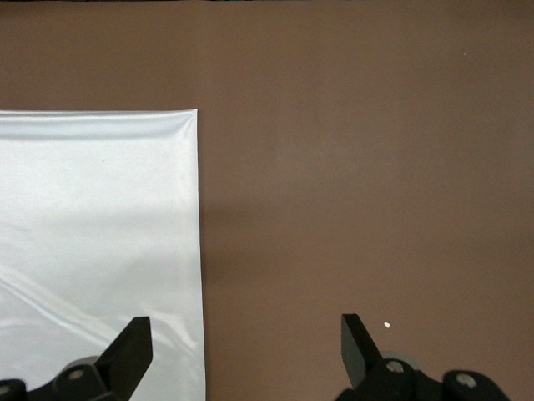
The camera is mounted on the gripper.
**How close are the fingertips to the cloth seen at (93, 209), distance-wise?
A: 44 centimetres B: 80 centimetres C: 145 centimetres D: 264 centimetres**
A

